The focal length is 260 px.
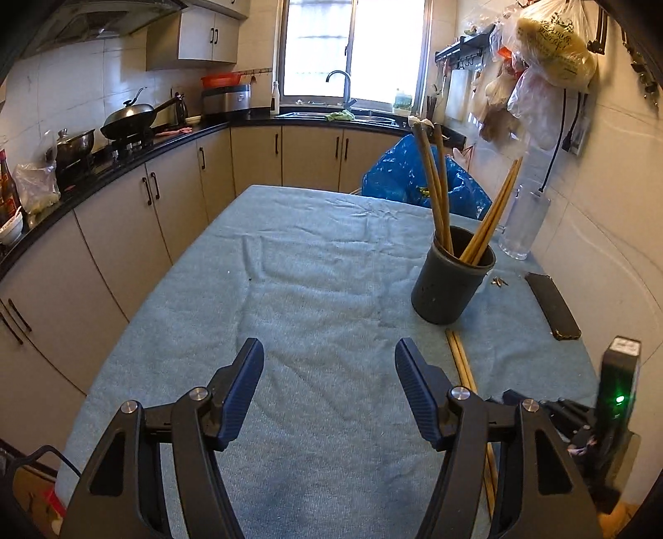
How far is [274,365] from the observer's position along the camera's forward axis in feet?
0.790

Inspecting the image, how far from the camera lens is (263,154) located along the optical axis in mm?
1427

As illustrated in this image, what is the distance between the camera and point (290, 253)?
0.381 m

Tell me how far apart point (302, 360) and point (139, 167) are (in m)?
1.018

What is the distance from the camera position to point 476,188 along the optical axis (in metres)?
0.702

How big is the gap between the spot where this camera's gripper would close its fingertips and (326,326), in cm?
15.6

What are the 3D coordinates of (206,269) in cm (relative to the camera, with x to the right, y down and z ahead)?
(-17.8, -1.0, 33.7)

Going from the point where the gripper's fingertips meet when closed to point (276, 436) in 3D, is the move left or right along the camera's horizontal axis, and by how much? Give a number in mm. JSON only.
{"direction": "left", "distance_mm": 46}

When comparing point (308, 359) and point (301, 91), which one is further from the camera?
point (301, 91)

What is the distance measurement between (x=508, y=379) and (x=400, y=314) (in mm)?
166

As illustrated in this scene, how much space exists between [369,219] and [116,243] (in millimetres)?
913

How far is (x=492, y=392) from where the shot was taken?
22.3cm

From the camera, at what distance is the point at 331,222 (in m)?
0.463

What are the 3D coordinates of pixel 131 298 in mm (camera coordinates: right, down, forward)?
(-837, 91, 829)

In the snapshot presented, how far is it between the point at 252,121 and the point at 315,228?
1295 mm

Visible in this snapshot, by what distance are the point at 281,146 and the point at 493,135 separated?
1166 millimetres

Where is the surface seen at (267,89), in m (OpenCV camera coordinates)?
(-0.494, -1.462, 1.561)

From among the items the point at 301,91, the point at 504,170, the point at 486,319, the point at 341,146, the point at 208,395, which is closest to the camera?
the point at 208,395

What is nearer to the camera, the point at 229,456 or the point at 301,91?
the point at 229,456

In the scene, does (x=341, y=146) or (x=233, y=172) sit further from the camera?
(x=233, y=172)

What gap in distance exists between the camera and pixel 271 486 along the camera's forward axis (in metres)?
0.149

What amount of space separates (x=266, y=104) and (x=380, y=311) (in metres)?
2.020

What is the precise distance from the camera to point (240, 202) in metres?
0.499

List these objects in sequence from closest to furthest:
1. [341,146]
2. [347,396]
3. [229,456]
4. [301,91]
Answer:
[229,456] < [347,396] < [341,146] < [301,91]

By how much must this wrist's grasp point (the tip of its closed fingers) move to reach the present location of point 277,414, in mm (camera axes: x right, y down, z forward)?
(-48, 89, 72)

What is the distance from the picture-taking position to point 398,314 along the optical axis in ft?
1.005

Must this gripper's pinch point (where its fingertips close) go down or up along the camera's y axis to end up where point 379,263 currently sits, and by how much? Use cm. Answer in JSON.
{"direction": "up", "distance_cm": 5.4}
